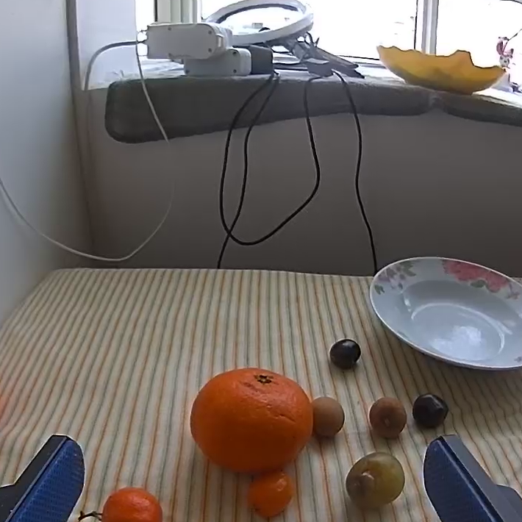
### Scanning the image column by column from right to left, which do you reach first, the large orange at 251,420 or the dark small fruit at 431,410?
the dark small fruit

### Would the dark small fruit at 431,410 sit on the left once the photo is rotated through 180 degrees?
yes

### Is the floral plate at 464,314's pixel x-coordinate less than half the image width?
no

